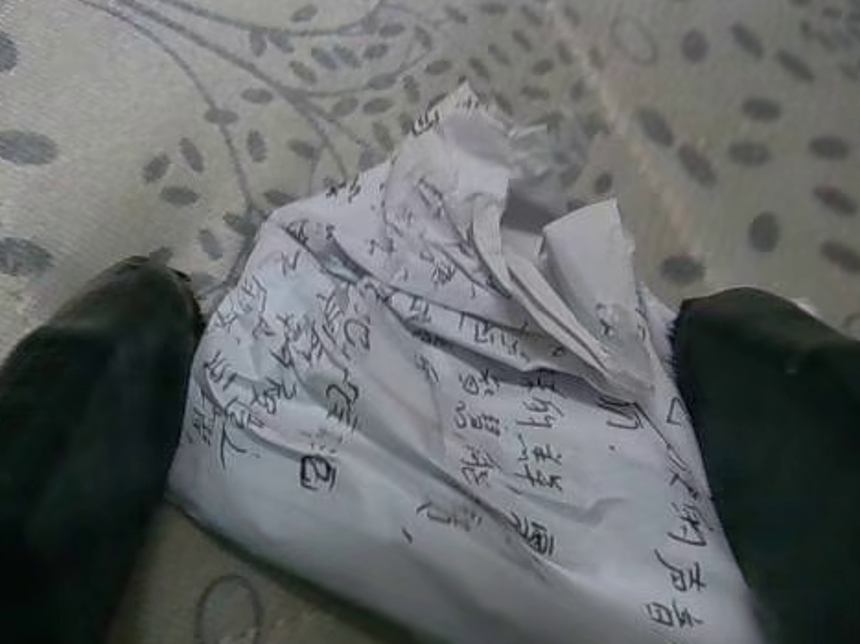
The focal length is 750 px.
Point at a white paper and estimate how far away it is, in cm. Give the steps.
Location: (437, 424)
Edge pixels: (425, 640), (642, 287)
Size in pixels = sqrt((642 - 425)^2 + (640 - 287)^2) = 414 px
True size: about 5.1 cm
Distance from the camera = focal length * true size / size in pixels = 750 * 5.1 / 414 = 9.2 cm
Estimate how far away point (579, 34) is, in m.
0.13
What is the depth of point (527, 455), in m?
0.09
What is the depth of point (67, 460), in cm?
6.4
